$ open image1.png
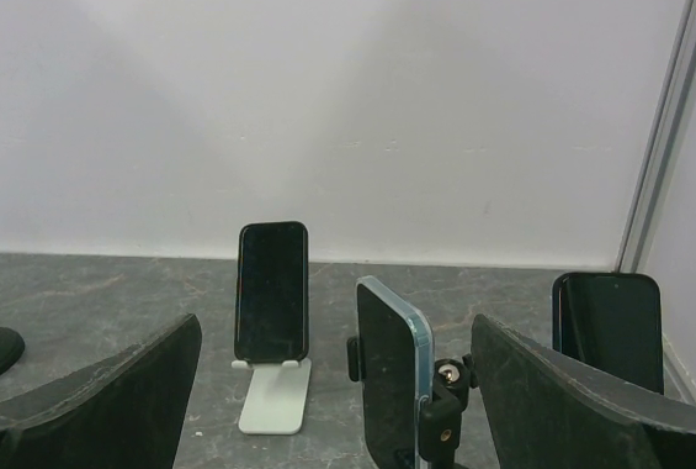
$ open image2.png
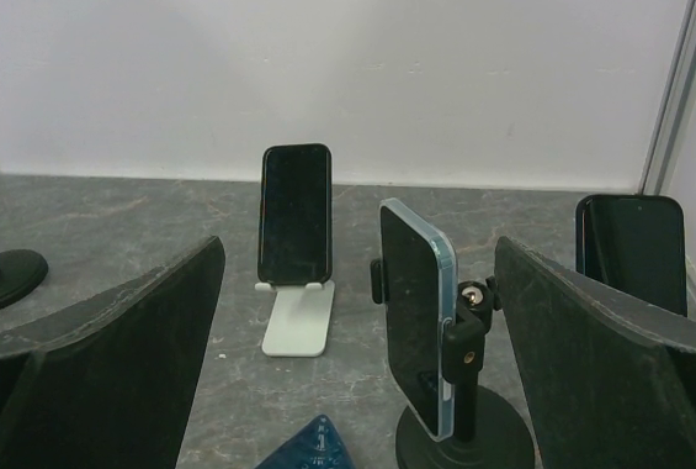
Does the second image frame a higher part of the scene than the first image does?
No
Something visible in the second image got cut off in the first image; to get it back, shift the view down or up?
Down
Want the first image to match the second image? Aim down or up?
Down
